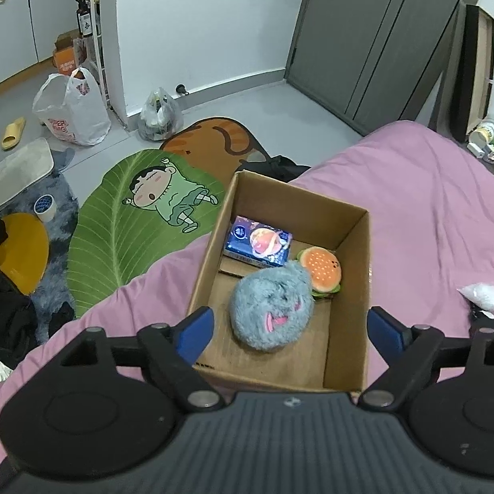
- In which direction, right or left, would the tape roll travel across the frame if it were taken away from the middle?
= left
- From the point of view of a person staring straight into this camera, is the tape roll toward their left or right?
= right
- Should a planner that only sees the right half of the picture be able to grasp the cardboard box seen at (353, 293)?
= yes
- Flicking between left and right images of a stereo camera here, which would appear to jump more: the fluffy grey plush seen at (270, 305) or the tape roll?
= the fluffy grey plush
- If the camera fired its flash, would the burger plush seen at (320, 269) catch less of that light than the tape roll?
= no
